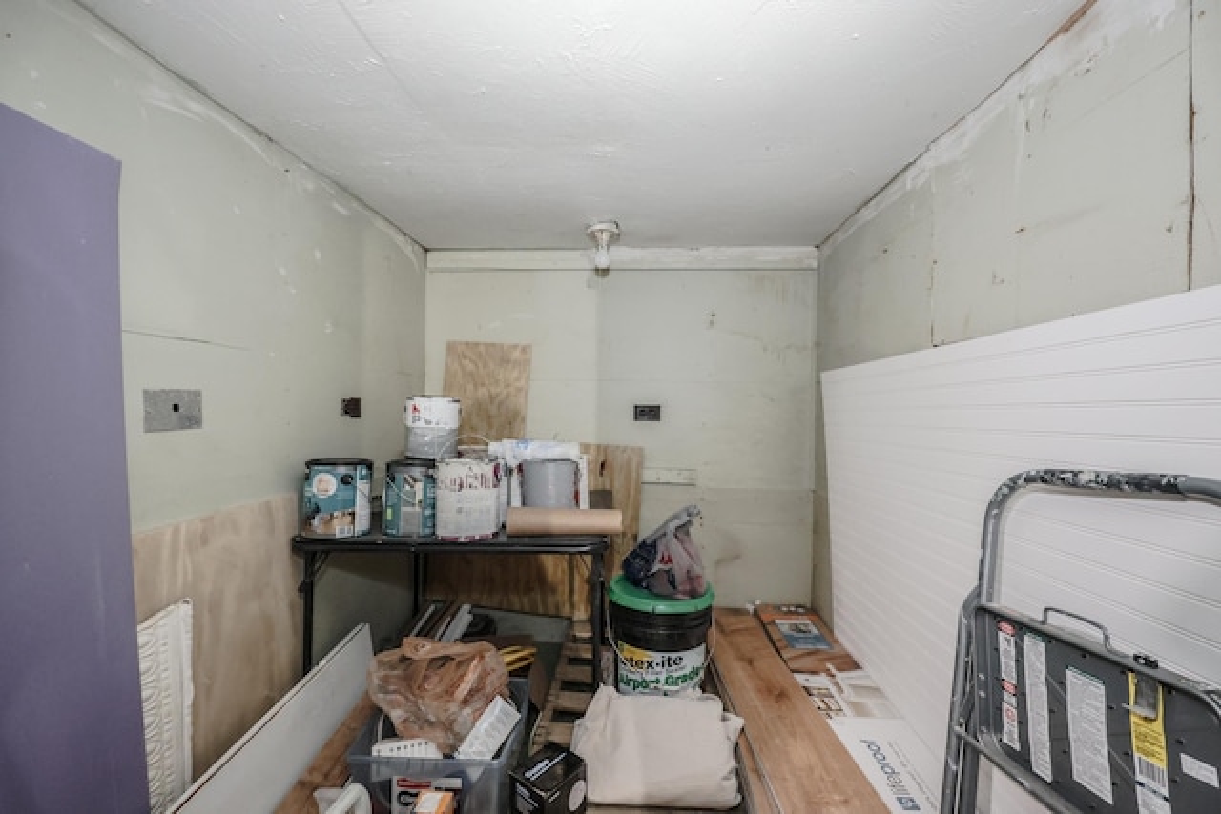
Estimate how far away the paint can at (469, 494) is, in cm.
161.2
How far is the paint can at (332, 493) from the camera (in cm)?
158.6
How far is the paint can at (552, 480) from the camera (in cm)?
186.8
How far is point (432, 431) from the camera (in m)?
1.831
